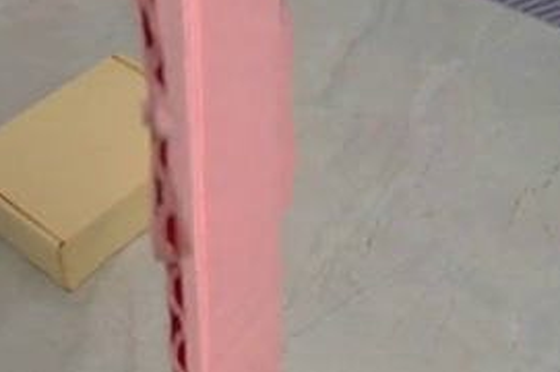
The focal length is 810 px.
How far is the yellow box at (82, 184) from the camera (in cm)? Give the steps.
Real span ≈ 11.6 cm
Endpoints: (31, 105), (124, 247)
Span in pixels = sqrt((124 - 31)^2 + (247 - 105)^2) = 170 px
Distance from the camera = focal length * real span / span in pixels = 810 * 11.6 / 170 = 55.3 cm
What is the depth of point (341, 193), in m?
0.556
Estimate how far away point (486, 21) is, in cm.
68.7
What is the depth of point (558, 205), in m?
0.553
